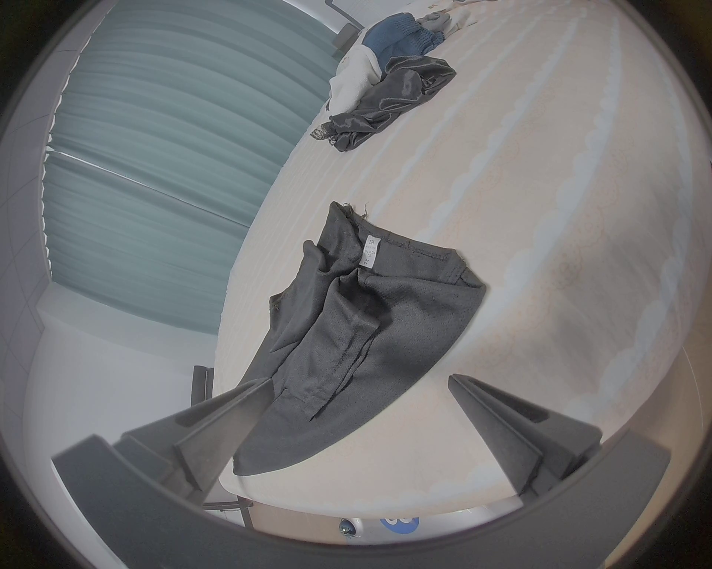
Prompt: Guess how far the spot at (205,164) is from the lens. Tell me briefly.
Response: Seen from the camera, the spot at (205,164) lies at a depth of 1.087m.

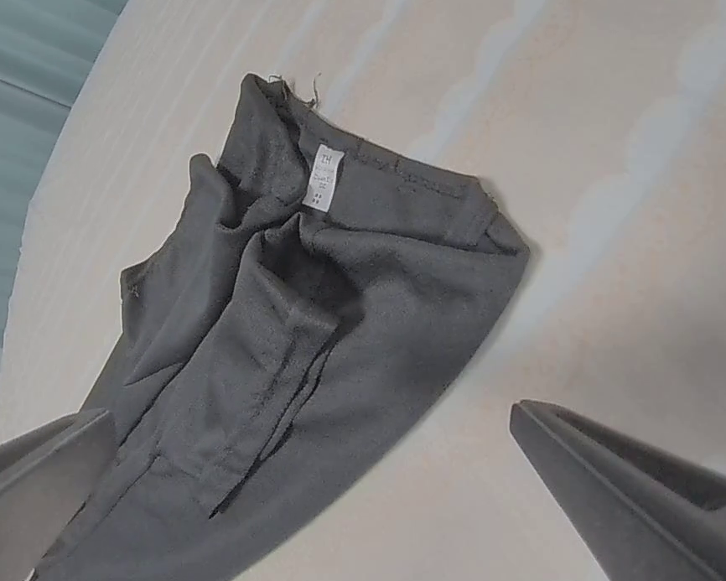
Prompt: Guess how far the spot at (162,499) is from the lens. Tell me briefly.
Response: Seen from the camera, the spot at (162,499) lies at a depth of 0.237m.

